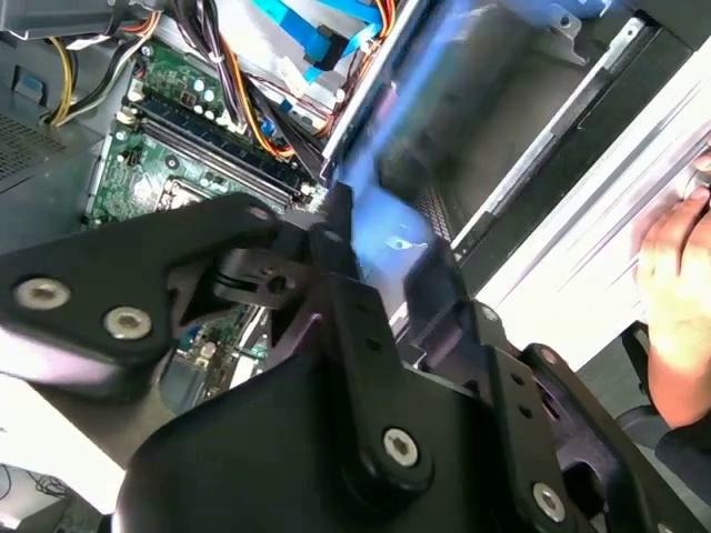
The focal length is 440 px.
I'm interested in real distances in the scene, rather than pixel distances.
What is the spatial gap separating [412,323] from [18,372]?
0.099 m

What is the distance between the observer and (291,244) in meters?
0.111

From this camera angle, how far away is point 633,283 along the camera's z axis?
0.431m

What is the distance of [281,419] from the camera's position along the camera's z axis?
0.069 meters

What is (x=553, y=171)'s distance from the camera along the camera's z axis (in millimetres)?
196

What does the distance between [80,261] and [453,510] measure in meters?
0.072

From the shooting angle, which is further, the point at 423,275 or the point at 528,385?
the point at 423,275

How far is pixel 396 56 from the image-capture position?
0.202 m

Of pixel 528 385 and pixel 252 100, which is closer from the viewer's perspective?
pixel 528 385

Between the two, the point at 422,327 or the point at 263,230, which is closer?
the point at 263,230

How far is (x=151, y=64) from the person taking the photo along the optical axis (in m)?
0.325

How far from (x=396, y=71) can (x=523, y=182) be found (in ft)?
0.260

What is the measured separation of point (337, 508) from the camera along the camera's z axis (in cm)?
6.1

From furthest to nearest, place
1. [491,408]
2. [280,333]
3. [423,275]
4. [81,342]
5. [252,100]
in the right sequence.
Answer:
[252,100]
[423,275]
[280,333]
[491,408]
[81,342]

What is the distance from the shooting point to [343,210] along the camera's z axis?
5.45 inches

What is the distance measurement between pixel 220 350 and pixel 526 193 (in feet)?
1.151

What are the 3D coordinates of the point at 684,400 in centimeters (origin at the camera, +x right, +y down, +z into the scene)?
(37.0, 15.4, 48.7)

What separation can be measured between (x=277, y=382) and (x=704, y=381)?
0.543m

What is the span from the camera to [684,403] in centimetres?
49.2

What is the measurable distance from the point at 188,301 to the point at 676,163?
1.392ft

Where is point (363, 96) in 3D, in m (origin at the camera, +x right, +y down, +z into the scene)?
(0.005, -0.079, 0.209)

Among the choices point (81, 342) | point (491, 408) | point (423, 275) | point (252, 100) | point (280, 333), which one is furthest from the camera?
point (252, 100)

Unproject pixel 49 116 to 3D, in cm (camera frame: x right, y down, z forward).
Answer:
(-23.6, -11.4, 33.6)
